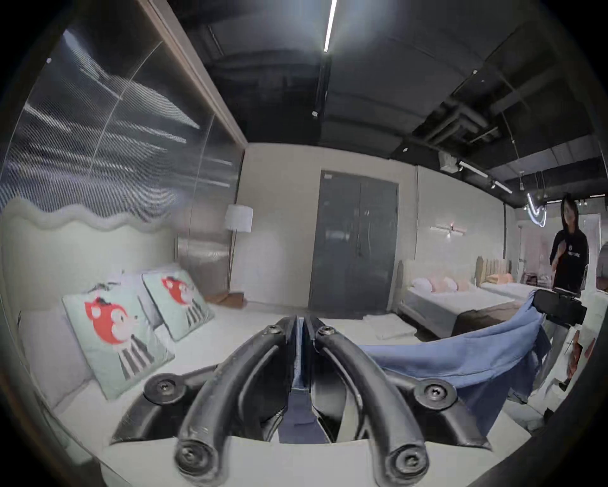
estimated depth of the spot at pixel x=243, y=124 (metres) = 2.84
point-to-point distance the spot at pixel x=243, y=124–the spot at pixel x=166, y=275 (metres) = 3.17
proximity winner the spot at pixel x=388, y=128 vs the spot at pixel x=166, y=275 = spot at pixel x=166, y=275
